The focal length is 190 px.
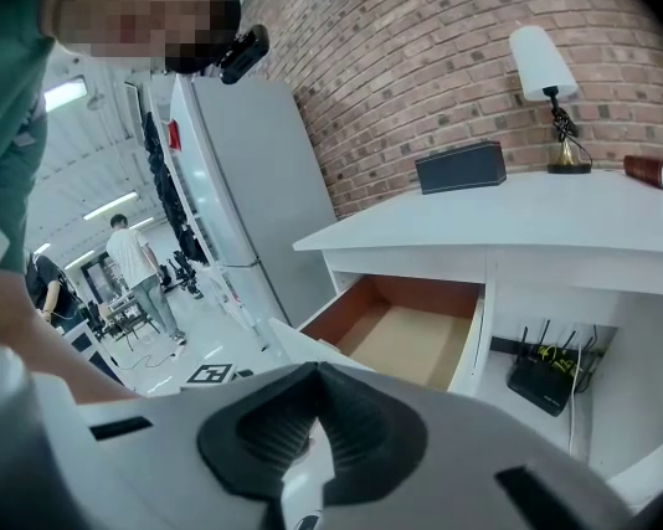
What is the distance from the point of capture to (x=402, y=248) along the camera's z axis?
0.28 m

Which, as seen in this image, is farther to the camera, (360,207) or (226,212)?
(360,207)

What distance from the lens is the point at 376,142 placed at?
0.72 metres

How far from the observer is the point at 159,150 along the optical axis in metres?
0.87

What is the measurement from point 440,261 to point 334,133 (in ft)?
2.84

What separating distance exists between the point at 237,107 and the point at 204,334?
237.5cm

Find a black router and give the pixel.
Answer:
[546, 374]

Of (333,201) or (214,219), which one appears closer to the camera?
(214,219)

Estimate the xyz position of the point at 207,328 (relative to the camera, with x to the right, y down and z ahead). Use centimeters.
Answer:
(-159.5, 82.3, 206.5)

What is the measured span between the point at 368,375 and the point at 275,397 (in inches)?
1.85

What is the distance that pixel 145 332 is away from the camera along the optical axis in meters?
2.65

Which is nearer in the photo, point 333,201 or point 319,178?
point 319,178

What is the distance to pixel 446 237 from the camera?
174 millimetres

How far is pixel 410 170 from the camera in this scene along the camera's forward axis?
2.265ft

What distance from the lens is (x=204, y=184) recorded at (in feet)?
2.03

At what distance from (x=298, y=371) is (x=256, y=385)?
0.084ft

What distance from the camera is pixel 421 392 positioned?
0.07 m

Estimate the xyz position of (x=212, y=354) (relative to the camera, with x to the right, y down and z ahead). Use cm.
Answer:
(-117.8, 89.9, 155.6)
